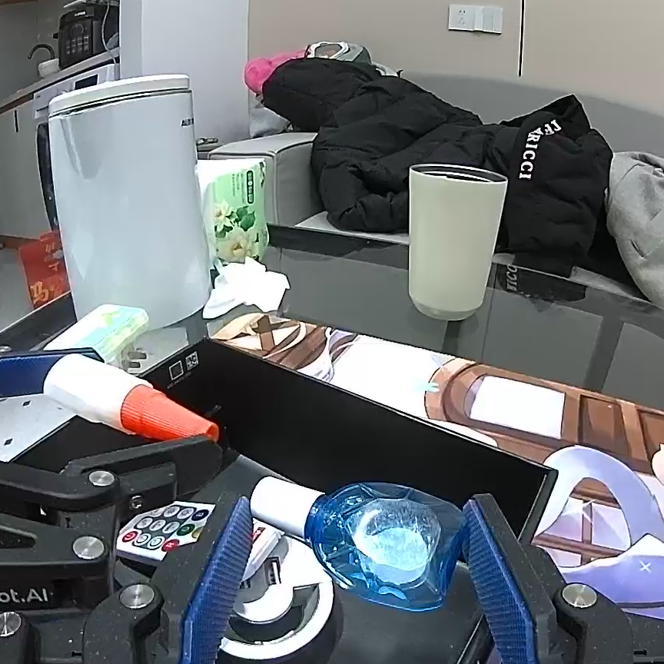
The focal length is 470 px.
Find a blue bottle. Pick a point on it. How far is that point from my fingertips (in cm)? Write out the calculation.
Where the fingertips would meet: at (361, 519), depth: about 12.9 cm
Blue bottle: at (388, 545), depth: about 10.4 cm
Ahead = object depth - fingertip depth = 10.4 - 12.9 = -2.5 cm
Right of the fingertips: about 0.6 cm
Down from the fingertips: about -0.1 cm
Total distance = sqrt(ahead^2 + right^2 + down^2) = sqrt((-2.5)^2 + 0.6^2 + (-0.1)^2) = 2.6 cm
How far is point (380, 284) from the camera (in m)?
0.47
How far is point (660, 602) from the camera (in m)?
0.18
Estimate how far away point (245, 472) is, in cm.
24.6
